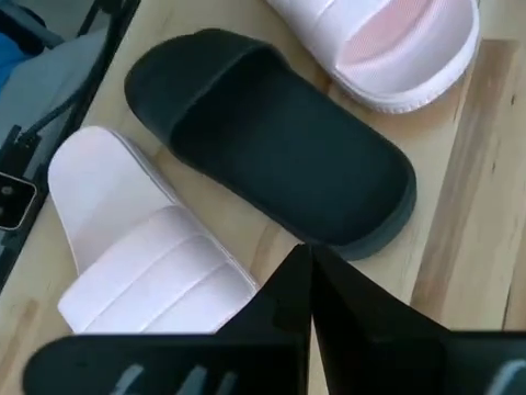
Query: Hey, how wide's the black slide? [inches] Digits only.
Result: 3.3
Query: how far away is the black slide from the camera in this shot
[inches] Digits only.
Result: 9.3
